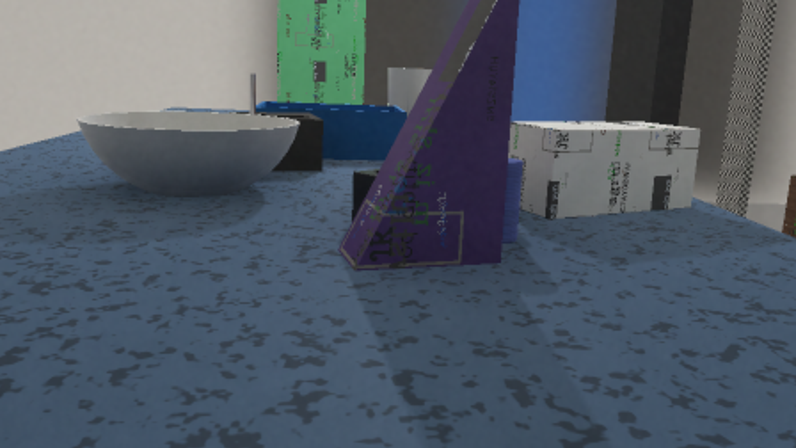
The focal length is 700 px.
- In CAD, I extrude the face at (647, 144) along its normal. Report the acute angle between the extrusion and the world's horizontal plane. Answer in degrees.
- 0 deg
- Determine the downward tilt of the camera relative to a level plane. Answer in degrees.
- 13 deg
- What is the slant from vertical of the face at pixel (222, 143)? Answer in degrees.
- 21 deg
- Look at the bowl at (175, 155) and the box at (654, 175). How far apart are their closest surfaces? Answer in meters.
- 0.16 m
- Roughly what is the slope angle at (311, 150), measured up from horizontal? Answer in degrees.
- 90 deg
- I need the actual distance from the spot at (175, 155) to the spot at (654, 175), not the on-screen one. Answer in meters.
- 0.36 m
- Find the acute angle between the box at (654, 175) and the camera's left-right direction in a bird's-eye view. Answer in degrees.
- 27 deg
